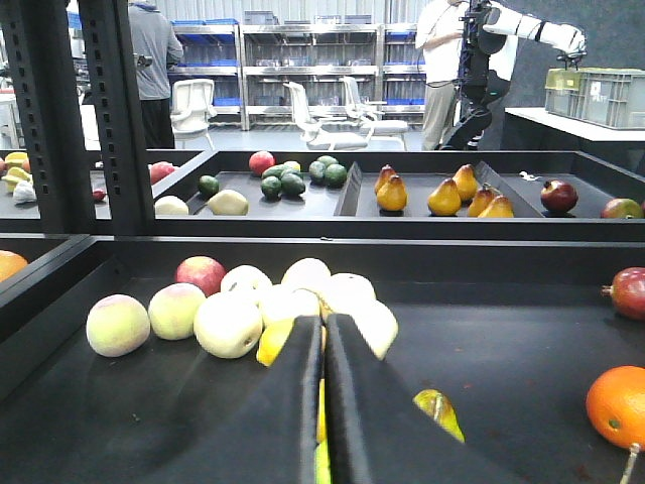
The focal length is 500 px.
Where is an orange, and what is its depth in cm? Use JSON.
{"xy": [617, 405], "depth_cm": 47.3}
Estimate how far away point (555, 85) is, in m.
2.558
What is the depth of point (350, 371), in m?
0.088
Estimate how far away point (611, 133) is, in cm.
204.3
